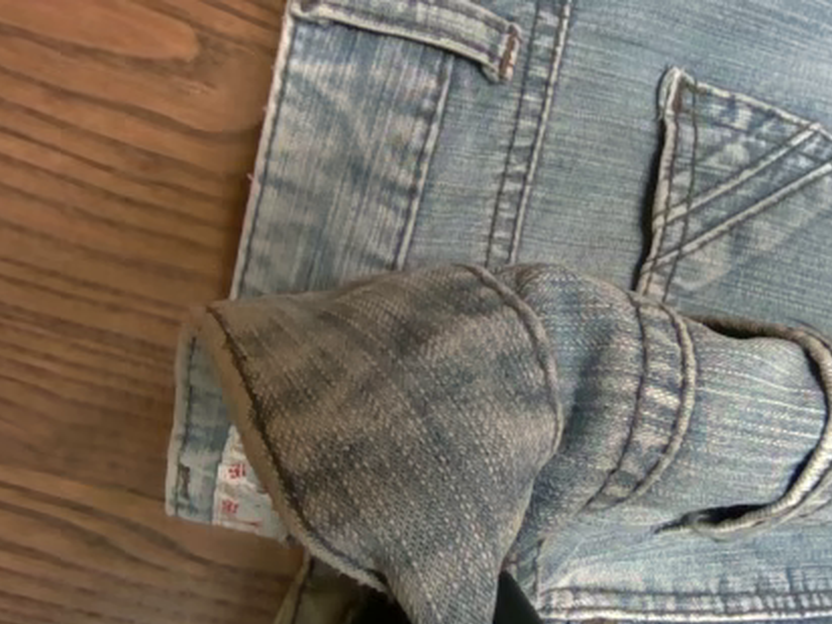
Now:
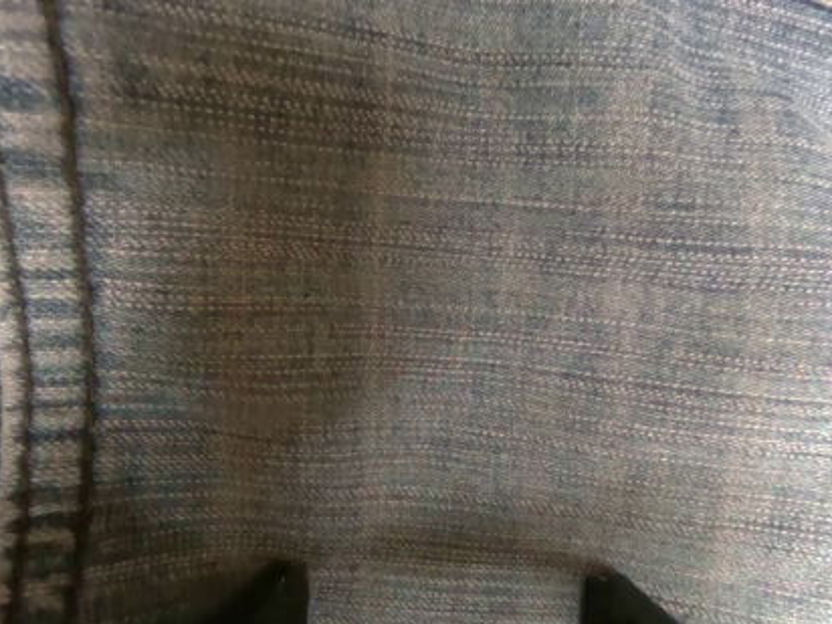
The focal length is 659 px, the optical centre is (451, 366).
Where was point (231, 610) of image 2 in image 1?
on the gripper
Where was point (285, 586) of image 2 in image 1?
on the gripper
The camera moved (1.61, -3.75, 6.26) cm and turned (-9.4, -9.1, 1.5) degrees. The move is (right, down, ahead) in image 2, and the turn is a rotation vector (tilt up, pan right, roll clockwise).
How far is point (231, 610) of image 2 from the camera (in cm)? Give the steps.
In image 1: it moves with the camera, so can't triangulate
Depth by eye ≈ 7.5 cm
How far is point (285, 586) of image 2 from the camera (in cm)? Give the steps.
In image 1: it moves with the camera, so can't triangulate
Depth by eye ≈ 8.5 cm
